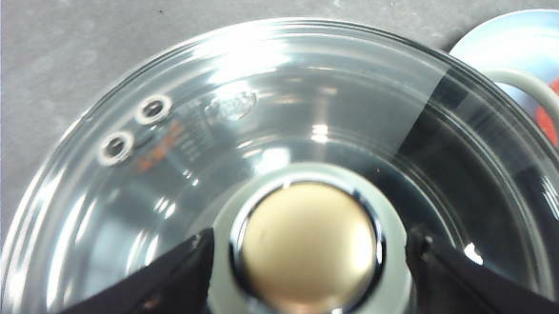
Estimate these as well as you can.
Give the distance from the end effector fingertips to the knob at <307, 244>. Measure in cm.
Approximately 0.7 cm

